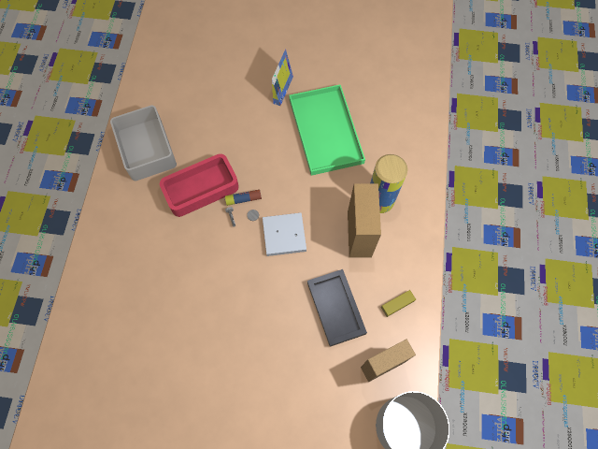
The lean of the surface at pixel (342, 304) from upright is 90°.
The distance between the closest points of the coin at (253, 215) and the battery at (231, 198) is 1.6 cm.
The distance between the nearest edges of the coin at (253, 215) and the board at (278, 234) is 0.9 cm.
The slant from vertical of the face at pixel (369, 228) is 90°.
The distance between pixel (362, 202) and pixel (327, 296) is 17.6 cm.
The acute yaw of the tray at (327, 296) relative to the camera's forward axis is 19°.
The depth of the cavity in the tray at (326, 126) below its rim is 1.4 cm.
